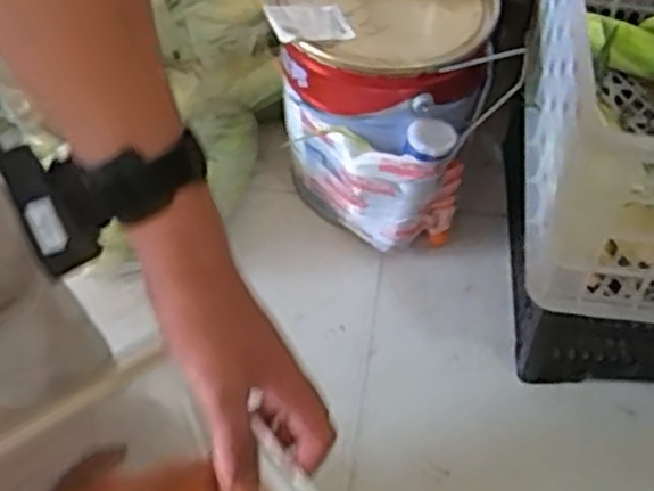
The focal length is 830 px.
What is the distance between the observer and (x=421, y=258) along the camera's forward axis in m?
1.20

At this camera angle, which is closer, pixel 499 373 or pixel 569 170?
pixel 569 170

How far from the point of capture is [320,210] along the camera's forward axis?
126.4 cm

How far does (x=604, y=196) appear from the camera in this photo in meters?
0.71

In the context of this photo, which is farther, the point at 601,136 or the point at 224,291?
the point at 601,136

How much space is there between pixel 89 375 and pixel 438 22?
0.66 meters

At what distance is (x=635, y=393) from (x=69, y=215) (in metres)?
0.85

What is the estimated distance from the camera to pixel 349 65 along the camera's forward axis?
3.247 ft

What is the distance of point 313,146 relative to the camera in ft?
3.73

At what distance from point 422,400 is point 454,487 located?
4.72 inches

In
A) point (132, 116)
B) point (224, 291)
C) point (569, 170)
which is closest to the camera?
point (132, 116)

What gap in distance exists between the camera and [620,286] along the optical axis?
867mm

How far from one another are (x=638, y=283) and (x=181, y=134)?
0.61m

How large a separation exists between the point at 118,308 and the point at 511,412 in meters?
0.54

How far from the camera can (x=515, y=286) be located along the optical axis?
1155 millimetres

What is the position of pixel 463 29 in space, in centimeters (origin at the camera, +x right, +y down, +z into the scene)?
(19.2, -30.3, 112.5)

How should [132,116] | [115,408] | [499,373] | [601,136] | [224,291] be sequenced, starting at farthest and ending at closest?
[499,373] → [115,408] → [601,136] → [224,291] → [132,116]

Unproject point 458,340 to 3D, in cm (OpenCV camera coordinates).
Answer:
(18.0, 12.6, 111.8)

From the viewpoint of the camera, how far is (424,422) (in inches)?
41.43

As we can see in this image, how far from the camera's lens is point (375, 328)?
3.765 ft

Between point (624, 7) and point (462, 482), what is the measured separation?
66.5cm

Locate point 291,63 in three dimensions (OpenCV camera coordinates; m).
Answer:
(-0.044, -0.234, 1.056)

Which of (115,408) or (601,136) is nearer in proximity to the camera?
(601,136)
